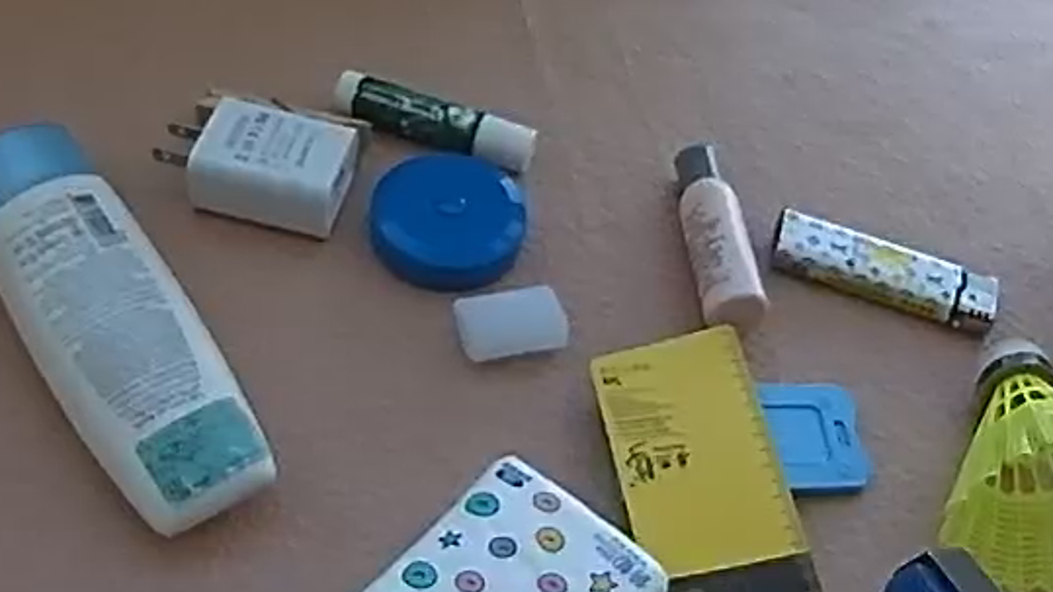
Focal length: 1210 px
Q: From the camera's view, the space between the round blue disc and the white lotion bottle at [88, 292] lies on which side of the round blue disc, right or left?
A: left
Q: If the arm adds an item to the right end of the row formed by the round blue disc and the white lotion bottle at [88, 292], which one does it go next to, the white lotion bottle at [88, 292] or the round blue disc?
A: the round blue disc
